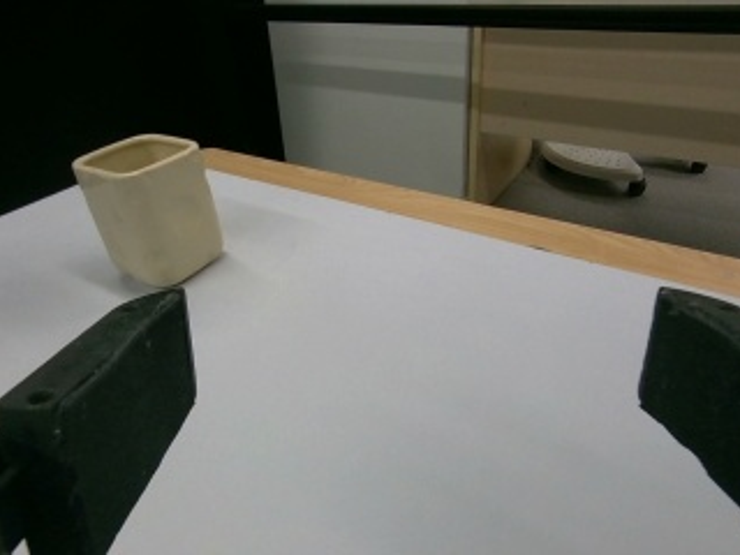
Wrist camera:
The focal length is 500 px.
Question: If you measured straight from the point at 5,387 to the point at 468,415 with a ruler, what would you get? (in inches)
Answer: About 12.3 inches.

Question: If you measured straight from the point at 669,283 to the point at 331,267 with a ruler, what would you get? (in inches)
Answer: About 10.7 inches.

Question: If you measured straight from the point at 336,58 to the point at 613,264 with a ruler, what would you get? (in inches)
Answer: About 55.0 inches.

Question: From this vantage point, how far off is the point at 327,239? (in inches)
Answer: About 18.9 inches.

